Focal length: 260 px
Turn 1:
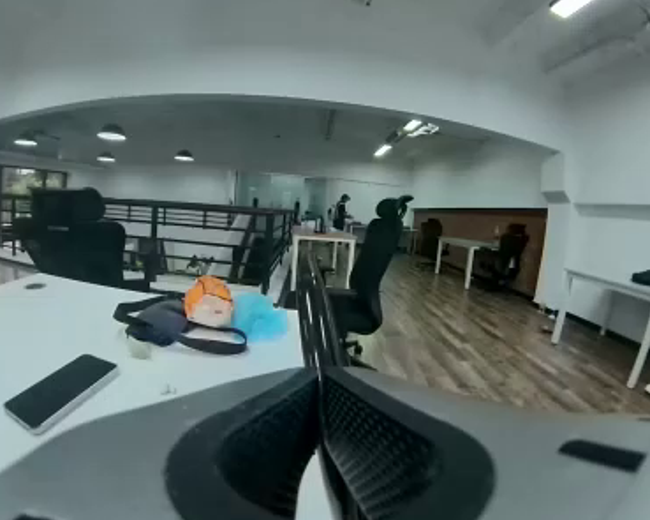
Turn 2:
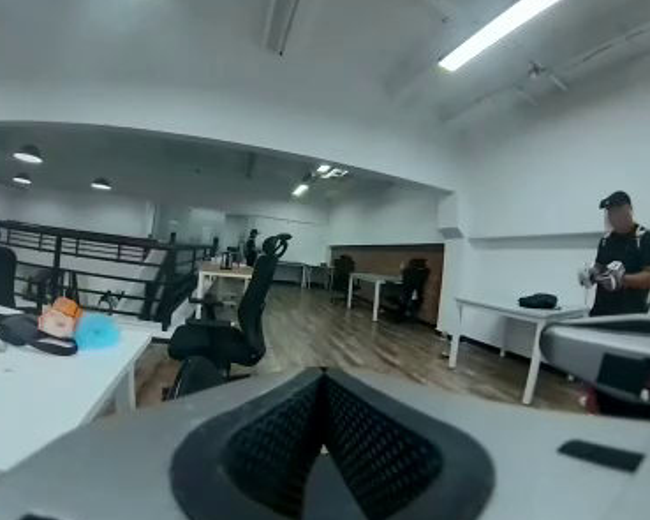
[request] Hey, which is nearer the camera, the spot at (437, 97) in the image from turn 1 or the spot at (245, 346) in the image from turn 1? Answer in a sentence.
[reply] Comparing how far the spot at (437, 97) in the image from turn 1 and the spot at (245, 346) in the image from turn 1 are from the camera, the nearer is the spot at (245, 346) in the image from turn 1.
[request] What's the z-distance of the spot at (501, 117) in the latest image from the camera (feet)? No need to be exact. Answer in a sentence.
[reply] Seen from the camera, the spot at (501, 117) in the latest image lies at a depth of 10 ft.
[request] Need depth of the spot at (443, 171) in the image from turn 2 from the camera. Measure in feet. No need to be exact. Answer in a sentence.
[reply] The range from the camera to the spot at (443, 171) in the image from turn 2 is 12 ft.
